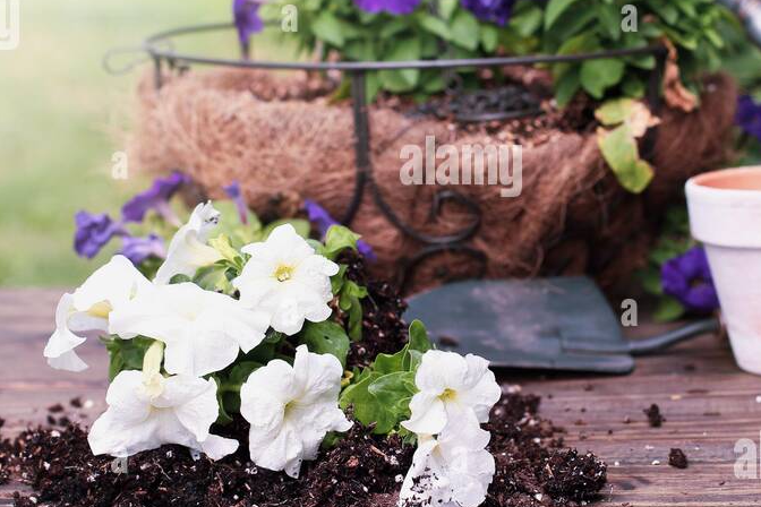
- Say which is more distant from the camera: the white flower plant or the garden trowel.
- the garden trowel
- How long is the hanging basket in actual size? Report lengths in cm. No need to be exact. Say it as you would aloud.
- thirty-two centimetres
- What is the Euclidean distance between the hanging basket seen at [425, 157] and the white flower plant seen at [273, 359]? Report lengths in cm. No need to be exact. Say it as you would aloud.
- twenty centimetres
